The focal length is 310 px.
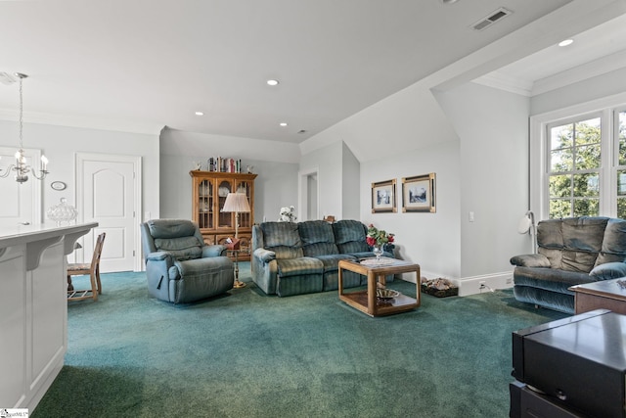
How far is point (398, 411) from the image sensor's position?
171 cm

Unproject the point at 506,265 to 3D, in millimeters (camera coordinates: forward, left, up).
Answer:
(4422, -2740, -805)

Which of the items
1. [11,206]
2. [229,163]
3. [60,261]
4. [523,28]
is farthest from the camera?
[229,163]

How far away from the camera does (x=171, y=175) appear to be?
654 centimetres

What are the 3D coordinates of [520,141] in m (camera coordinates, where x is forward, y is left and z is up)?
(4.55, -3.03, 0.98)

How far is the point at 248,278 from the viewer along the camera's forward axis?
5.02 meters

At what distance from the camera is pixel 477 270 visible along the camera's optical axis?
4.18m

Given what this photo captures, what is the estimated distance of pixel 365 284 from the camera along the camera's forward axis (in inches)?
180

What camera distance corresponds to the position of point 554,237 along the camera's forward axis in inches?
149

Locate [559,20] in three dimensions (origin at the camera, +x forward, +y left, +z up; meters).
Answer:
(2.40, -1.90, 1.46)

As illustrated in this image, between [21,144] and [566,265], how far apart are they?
7.85 metres

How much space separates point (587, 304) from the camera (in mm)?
1888

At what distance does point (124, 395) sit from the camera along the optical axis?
6.08 ft

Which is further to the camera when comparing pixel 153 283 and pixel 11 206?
pixel 11 206

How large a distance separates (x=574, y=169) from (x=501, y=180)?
92 cm

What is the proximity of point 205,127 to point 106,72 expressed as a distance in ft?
7.68

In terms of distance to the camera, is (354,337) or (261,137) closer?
(354,337)

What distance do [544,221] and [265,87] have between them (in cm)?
390

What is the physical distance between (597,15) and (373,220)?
391cm

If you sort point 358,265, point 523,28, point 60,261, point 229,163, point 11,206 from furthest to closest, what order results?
point 229,163 > point 11,206 > point 358,265 > point 523,28 > point 60,261

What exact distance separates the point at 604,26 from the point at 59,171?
744cm

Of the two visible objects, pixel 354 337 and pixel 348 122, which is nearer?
pixel 354 337

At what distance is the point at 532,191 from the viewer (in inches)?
179
